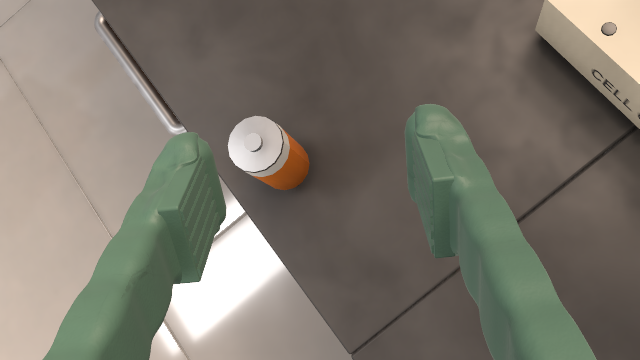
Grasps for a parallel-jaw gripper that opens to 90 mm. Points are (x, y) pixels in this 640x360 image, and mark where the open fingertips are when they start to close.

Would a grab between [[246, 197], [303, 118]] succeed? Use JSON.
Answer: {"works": true}

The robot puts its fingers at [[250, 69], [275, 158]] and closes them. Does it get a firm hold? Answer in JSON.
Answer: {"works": false, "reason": "finger_hits_object"}

